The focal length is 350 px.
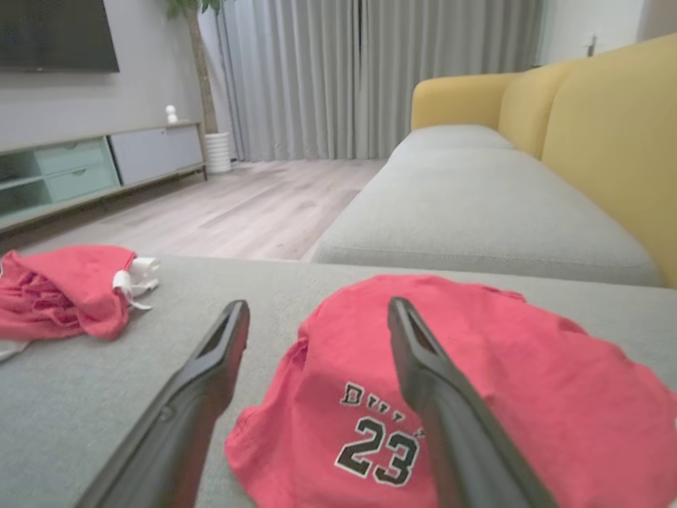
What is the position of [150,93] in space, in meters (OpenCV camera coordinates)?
(-1.551, -1.326, 2.844)

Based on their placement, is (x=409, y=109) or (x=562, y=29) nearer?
(x=562, y=29)

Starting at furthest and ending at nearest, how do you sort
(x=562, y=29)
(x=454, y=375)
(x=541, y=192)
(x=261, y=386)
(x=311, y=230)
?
1. (x=562, y=29)
2. (x=311, y=230)
3. (x=541, y=192)
4. (x=261, y=386)
5. (x=454, y=375)

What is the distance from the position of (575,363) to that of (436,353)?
0.148 metres

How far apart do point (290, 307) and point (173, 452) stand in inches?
11.33

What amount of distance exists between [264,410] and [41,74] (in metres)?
2.791

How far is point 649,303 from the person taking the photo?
1.153ft

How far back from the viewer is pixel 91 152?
2.007 m

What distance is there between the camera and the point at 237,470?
0.579ft

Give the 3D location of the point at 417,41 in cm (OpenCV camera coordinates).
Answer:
(69.6, -189.6, 328.4)

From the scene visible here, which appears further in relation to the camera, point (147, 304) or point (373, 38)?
point (373, 38)

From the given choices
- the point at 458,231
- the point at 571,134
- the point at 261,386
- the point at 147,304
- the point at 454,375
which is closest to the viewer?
the point at 454,375

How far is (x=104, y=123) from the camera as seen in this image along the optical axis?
2435 millimetres

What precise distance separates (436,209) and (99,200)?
2605 millimetres

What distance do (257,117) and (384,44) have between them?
146.9 cm

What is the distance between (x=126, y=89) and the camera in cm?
261.4

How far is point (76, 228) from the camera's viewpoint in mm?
1989

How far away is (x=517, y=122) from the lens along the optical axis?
1812mm

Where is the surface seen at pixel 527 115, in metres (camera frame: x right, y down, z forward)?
(0.845, -0.620, 1.657)

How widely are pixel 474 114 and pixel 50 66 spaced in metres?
2.720

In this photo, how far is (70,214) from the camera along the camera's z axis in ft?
7.352

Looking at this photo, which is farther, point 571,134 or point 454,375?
point 571,134

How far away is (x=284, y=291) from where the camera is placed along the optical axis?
15.02 inches
